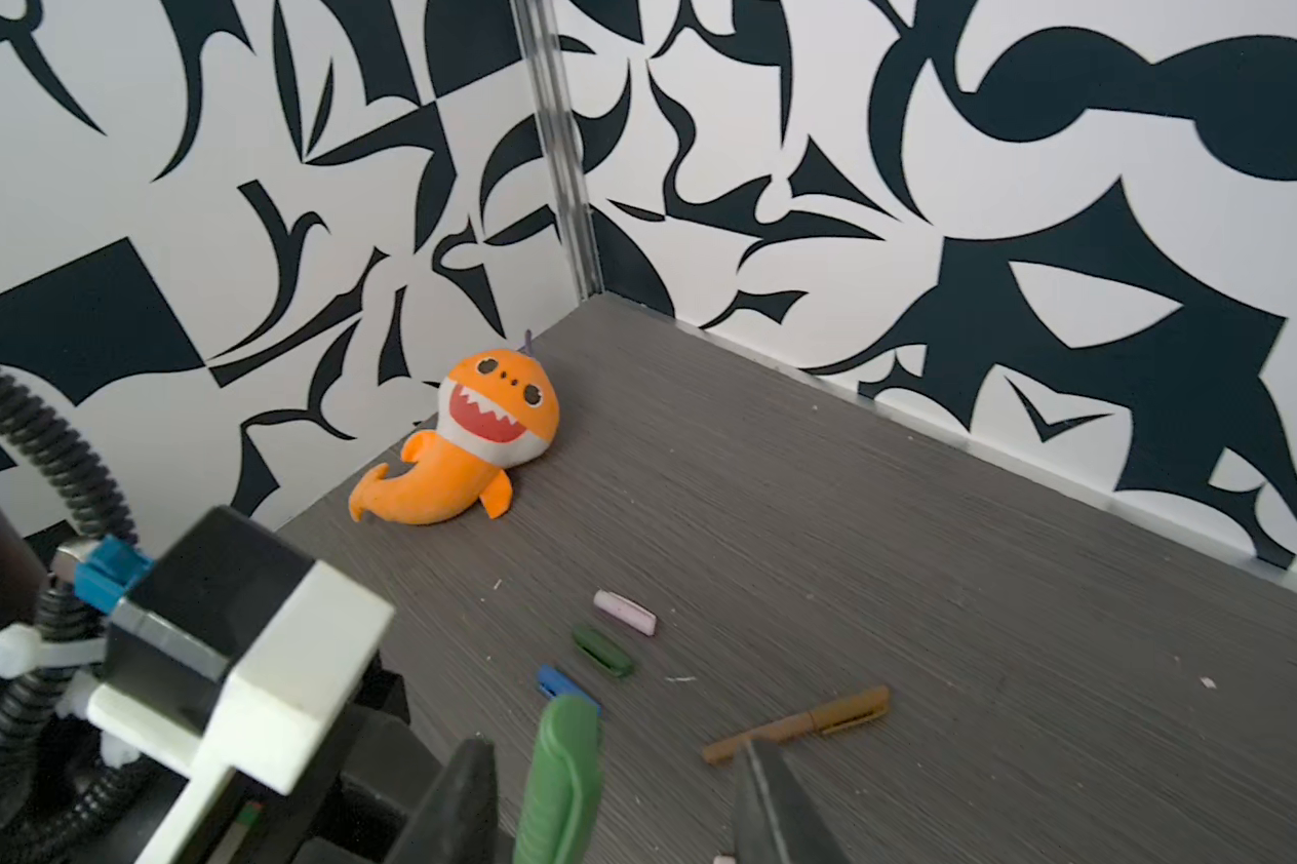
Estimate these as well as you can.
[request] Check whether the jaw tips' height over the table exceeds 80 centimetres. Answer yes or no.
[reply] No
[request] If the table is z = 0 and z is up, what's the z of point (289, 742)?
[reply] Its height is 38 centimetres.
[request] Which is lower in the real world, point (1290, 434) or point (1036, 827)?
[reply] Point (1036, 827) is lower.
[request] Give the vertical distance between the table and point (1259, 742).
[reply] It's 0 centimetres up.
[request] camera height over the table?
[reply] It's 50 centimetres up.
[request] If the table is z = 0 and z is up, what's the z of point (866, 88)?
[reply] Its height is 29 centimetres.
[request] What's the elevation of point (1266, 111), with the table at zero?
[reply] It's 30 centimetres up.
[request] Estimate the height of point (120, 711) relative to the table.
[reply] It's 38 centimetres up.
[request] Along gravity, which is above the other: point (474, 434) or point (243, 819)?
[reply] Point (243, 819) is higher.
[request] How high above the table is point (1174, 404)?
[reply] It's 9 centimetres up.
